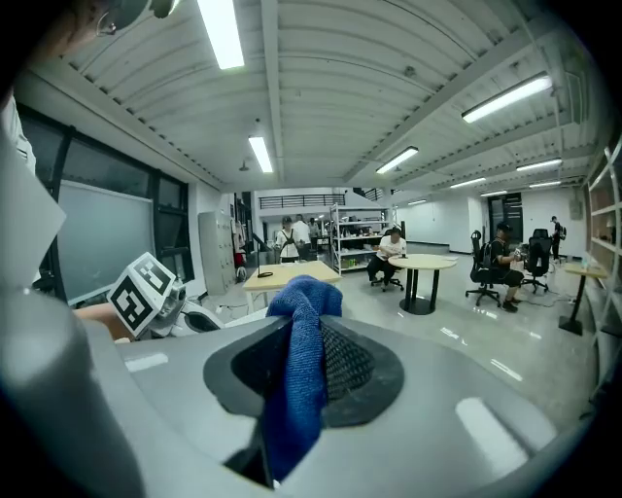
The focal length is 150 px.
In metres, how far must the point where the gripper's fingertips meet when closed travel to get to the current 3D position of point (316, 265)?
1.96

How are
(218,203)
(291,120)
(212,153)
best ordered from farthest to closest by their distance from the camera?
(218,203) → (212,153) → (291,120)

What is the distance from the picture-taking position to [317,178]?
152.86 inches

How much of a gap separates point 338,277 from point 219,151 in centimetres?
285.7

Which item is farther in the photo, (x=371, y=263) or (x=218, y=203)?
(x=218, y=203)

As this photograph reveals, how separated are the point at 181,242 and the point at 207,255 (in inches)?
25.02

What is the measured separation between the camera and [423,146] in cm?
212.2

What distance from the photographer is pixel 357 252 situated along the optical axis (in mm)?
3854

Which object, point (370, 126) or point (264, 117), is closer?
point (264, 117)

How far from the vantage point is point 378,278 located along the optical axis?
305.7 centimetres

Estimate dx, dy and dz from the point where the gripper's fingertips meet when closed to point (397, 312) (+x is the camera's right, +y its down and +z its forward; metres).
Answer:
(1.264, 0.936, 1.706)

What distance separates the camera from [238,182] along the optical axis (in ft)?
12.10

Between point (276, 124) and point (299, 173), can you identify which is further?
point (299, 173)

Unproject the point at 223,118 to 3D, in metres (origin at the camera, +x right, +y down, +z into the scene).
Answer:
(-1.123, -1.633, 1.375)

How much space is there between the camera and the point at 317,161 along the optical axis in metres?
3.00

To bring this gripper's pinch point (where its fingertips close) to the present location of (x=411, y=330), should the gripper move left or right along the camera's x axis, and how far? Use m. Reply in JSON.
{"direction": "right", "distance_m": 1.236}

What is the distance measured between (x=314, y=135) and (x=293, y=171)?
1.46 m

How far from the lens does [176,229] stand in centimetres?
229.7

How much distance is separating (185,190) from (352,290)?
4114 millimetres

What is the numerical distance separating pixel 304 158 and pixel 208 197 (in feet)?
8.03

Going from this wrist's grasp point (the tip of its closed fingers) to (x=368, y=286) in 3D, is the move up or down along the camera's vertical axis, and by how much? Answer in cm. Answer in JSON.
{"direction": "down", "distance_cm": 83.2}

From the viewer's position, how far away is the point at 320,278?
146.7 centimetres

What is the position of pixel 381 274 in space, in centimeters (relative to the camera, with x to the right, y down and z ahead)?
(173.0, 74.0, 328.3)

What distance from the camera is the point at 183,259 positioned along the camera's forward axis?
2.57 m

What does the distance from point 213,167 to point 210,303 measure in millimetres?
2837

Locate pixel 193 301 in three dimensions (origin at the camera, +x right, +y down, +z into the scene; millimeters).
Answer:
(-1959, 964, 2004)

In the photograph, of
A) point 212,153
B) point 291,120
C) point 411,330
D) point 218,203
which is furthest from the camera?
point 218,203
